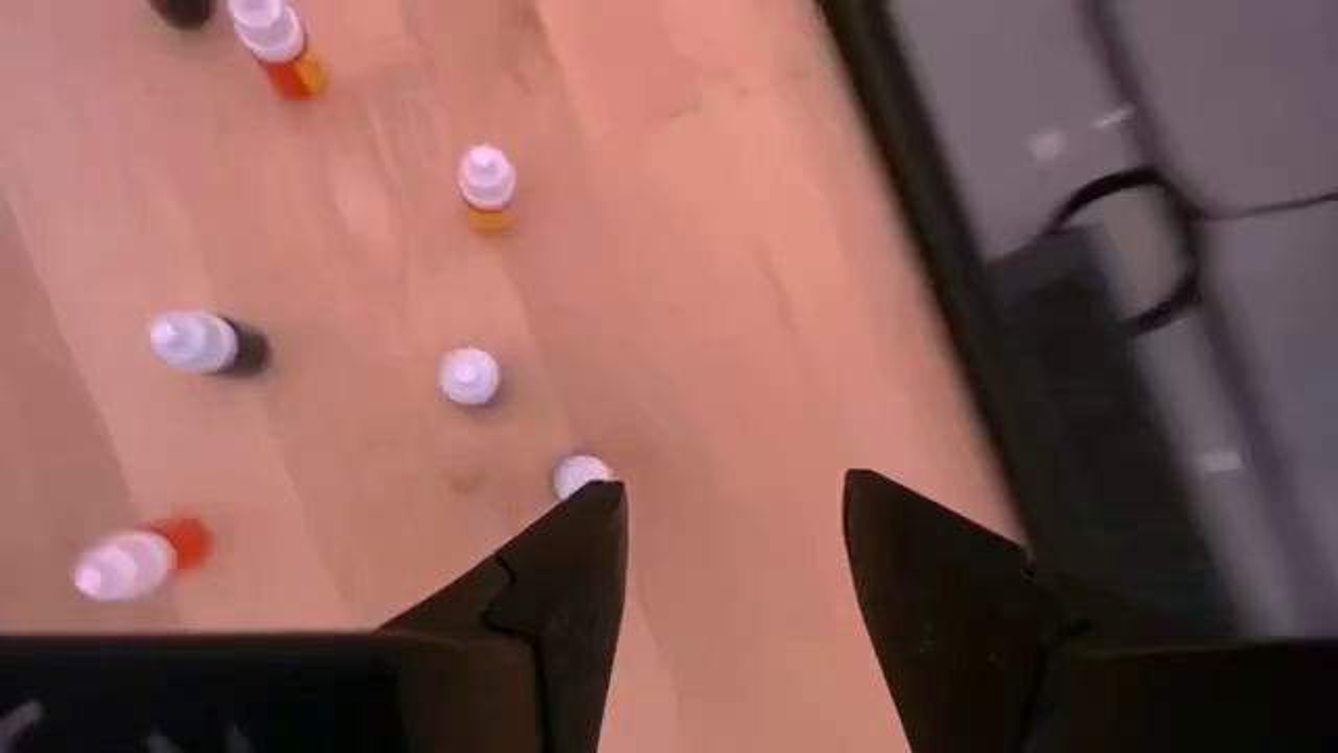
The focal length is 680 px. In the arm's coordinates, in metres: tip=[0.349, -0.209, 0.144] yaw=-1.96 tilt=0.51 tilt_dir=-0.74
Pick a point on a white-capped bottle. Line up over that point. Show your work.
White-capped bottle: pixel (486, 166)
Spot straight below the gripper: (627, 475)
Offset right in the image ≈ -0.050 m
Offset up in the image ≈ 0.096 m
Image right, in the arm's axes = (cos(yaw), sin(yaw)) = (cos(-1.96), sin(-1.96)) = (-0.379, -0.925)
Image up, in the arm's axes = (-sin(yaw), cos(yaw)) = (0.925, -0.379)
Move = offset right × image right + offset up × image up = -0.050 × (-0.379, -0.925) + 0.096 × (0.925, -0.379) = (0.108, 0.010) m
New position = tip + move = (0.349, -0.209) + (0.108, 0.010) = (0.457, -0.199) m
Length of the move = √(0.108² + 0.010²) = 0.108 m
Lined up before moving (within 0.02 m)? 0.108 ≥ 0.02, so no
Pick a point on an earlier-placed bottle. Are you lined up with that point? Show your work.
Earlier-placed bottle: pixel (201, 341)
Spot straight below the gripper: (627, 475)
Offset right in the image ≈ -0.125 m
Offset up in the image ≈ 0.037 m
Image right, in the arm's axes = (cos(yaw), sin(yaw)) = (cos(-1.96), sin(-1.96)) = (-0.379, -0.925)
Image up, in the arm's axes = (-sin(yaw), cos(yaw)) = (0.925, -0.379)
Move = offset right × image right + offset up × image up = -0.125 × (-0.379, -0.925) + 0.037 × (0.925, -0.379) = (0.082, 0.102) m
New position = tip + move = (0.349, -0.209) + (0.082, 0.102) = (0.431, -0.107) m
Length of the move = √(0.082² + 0.102²) = 0.131 m
Lined up (within 0.02 m)? 0.131 ≥ 0.02, so no
